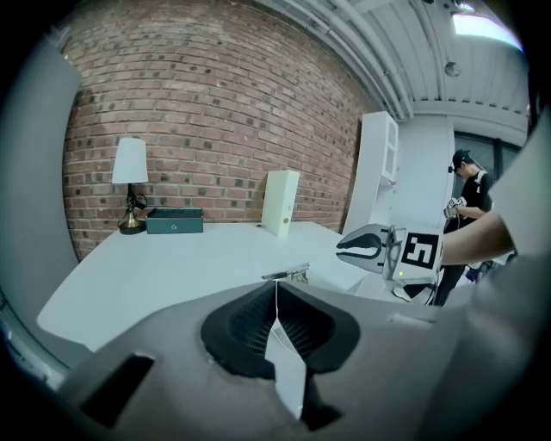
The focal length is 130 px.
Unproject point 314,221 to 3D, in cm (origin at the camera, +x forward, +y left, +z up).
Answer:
(112.9, -34.3, -2.2)

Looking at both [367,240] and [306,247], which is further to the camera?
[306,247]

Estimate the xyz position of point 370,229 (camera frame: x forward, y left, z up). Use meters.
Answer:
(0.237, -0.198, -0.022)

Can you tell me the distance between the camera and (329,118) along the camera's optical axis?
88.8cm

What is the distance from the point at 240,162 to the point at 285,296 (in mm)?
712

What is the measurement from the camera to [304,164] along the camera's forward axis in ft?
2.919

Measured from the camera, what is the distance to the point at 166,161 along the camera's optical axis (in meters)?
0.476

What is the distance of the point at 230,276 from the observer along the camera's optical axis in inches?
12.71

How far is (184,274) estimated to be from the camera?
11.34 inches

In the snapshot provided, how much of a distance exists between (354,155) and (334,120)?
46.8cm

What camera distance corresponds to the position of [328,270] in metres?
0.417

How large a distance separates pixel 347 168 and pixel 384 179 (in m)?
0.432

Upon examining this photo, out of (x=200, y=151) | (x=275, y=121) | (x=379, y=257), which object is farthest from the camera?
(x=275, y=121)

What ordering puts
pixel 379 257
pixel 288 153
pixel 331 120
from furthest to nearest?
pixel 331 120
pixel 288 153
pixel 379 257

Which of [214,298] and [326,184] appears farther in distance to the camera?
[326,184]

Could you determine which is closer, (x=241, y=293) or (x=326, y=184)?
(x=241, y=293)

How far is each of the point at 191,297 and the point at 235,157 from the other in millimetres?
654

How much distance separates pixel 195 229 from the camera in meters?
0.518

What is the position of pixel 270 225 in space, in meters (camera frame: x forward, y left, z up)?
(0.703, 0.029, -0.032)

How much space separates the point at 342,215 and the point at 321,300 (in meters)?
1.472

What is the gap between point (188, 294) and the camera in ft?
0.775

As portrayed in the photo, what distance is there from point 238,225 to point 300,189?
51.3 centimetres

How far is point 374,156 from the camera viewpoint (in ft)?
3.310
